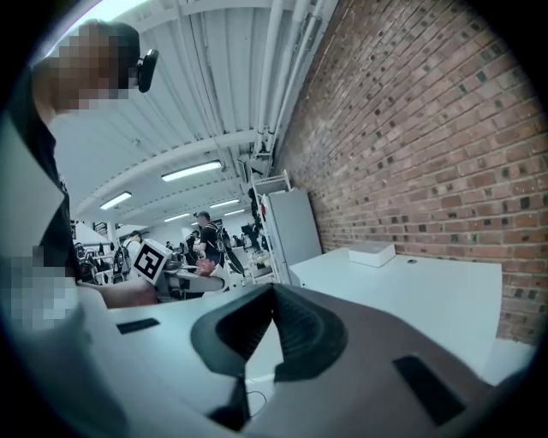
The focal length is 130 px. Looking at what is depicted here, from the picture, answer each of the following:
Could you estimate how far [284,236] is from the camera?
4.989ft

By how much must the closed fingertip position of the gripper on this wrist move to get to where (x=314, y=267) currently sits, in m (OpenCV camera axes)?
(0.316, 0.323, 0.841)

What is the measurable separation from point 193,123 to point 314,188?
82.60 inches

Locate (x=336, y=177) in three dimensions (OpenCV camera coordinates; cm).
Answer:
(57.1, -39.0, 110.9)

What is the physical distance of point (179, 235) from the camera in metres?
4.102

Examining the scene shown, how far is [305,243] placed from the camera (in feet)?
5.121

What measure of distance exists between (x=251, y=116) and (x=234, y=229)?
339.1 centimetres

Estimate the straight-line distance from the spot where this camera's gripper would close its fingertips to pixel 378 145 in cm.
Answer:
97.0

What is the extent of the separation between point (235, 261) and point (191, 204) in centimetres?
329.7

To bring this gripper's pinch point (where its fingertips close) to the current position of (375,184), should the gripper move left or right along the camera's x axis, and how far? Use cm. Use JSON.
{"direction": "right", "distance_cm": 68.2}

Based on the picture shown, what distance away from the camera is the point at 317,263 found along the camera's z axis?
1024 millimetres

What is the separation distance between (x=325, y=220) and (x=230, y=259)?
1561 mm

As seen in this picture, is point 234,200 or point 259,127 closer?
point 259,127

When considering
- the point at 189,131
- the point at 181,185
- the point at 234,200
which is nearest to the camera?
the point at 189,131

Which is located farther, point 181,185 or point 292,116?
point 181,185

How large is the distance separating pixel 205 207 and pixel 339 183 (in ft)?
14.173

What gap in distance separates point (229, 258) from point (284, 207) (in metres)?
1.243

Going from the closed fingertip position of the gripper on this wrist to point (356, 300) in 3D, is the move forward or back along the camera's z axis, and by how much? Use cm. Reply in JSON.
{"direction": "forward", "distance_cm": 33.1}

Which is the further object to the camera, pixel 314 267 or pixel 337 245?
pixel 337 245

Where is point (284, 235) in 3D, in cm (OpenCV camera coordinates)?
(11.6, 19.7, 152.1)

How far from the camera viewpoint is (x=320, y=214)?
1.543 metres

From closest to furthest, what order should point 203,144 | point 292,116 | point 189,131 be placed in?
point 292,116 → point 189,131 → point 203,144

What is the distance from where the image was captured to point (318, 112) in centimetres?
102.7

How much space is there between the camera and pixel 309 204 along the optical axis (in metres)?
1.620

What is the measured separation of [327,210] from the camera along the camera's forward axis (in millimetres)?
1381

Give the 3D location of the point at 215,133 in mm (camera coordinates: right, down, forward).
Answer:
(-1054, -1513, 1923)

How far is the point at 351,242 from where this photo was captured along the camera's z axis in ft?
3.598
